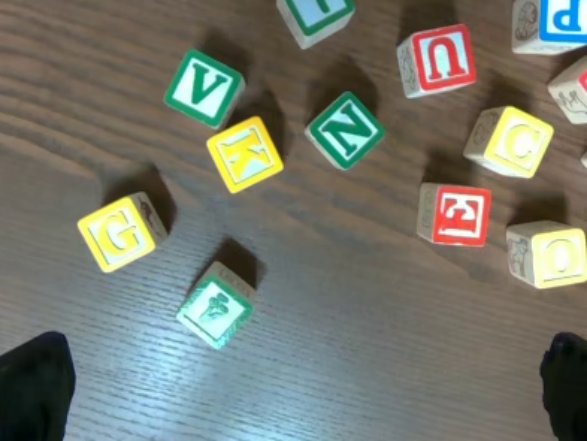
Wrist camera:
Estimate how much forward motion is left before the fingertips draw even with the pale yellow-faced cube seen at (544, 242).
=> Approximately 14.9 cm
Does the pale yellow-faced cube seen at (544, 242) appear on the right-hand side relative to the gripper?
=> Yes
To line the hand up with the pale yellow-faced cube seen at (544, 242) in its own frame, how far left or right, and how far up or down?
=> Right: 12.9 cm, down: 6.7 cm
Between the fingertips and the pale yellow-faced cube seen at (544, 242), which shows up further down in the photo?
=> The fingertips
